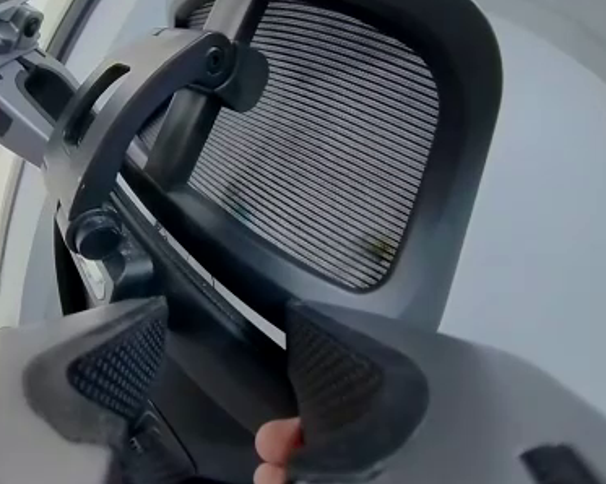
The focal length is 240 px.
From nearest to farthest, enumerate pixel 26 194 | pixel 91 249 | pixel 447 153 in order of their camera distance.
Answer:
1. pixel 91 249
2. pixel 447 153
3. pixel 26 194

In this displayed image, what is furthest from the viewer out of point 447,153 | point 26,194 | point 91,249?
point 26,194

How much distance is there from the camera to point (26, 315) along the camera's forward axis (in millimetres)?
473

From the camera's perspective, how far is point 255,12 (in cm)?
8.7

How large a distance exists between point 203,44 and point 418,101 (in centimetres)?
10.1

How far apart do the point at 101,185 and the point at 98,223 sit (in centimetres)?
1.5

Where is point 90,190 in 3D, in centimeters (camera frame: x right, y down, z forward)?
(-8.2, -1.7, 7.1)

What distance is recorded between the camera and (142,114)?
72mm

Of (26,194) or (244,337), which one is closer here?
(244,337)

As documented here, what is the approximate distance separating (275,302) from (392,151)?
8.4 centimetres

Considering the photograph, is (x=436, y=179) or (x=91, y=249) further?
(x=436, y=179)

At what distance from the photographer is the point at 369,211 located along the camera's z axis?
0.376 feet

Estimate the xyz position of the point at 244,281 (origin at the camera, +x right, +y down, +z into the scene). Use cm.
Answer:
(-2.4, 1.7, 10.4)

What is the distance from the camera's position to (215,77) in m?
0.084

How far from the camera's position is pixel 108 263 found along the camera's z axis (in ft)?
0.269

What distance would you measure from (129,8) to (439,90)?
2.094 feet

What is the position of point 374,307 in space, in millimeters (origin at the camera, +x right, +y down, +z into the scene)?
(31, 28, 111)

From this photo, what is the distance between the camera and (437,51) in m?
0.087

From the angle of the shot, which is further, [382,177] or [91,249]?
[382,177]

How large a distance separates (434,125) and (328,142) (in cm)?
5.1

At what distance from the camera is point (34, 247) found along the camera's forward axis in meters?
0.413

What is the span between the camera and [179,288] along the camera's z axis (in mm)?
95

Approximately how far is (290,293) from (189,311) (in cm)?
4.2
